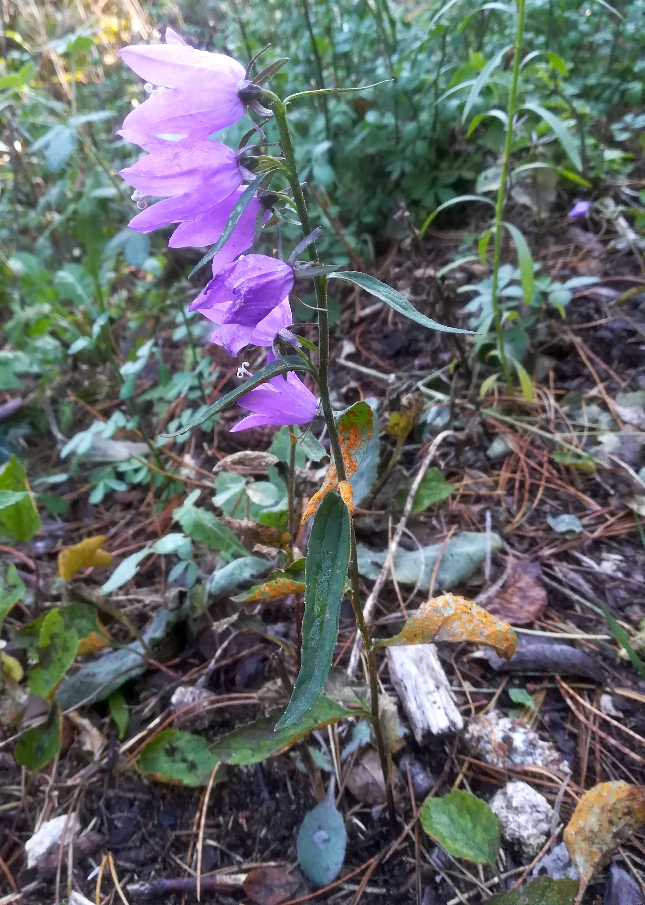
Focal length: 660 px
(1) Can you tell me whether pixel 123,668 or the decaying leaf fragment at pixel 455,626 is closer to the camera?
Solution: the decaying leaf fragment at pixel 455,626
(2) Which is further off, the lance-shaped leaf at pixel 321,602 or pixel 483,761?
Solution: pixel 483,761
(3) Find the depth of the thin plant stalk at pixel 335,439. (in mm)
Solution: 188 mm
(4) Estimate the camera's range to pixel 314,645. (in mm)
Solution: 161 mm
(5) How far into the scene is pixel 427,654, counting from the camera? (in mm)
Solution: 270 mm
